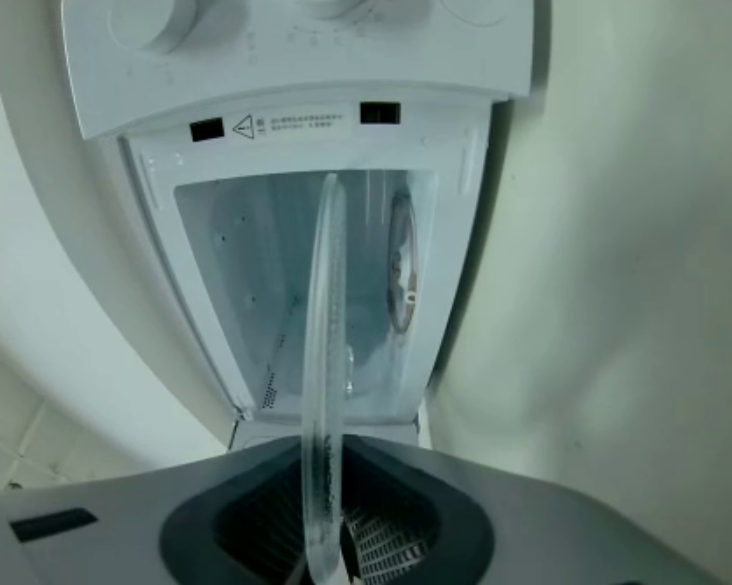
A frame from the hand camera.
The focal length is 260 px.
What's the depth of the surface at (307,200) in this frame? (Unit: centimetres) approx. 42.7 centimetres
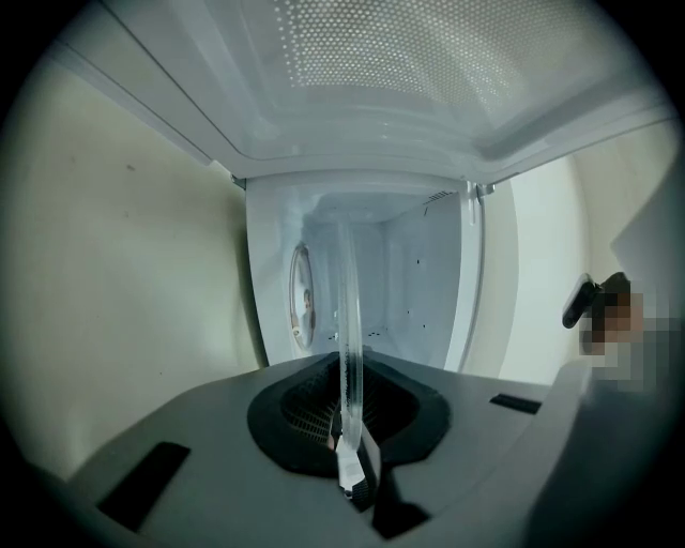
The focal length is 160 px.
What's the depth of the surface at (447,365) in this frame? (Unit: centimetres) approx. 17.1 centimetres
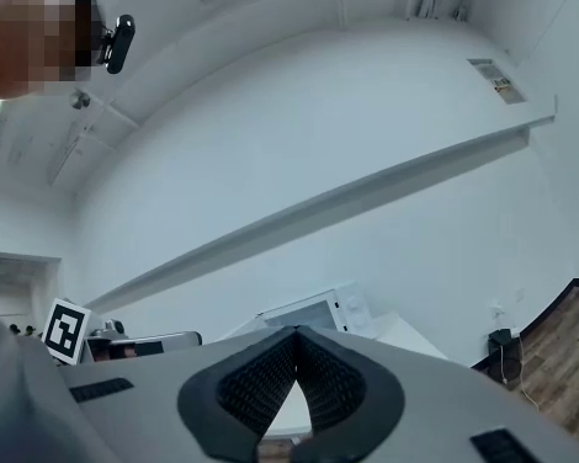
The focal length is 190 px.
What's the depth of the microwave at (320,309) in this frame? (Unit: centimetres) approx. 97.3 centimetres
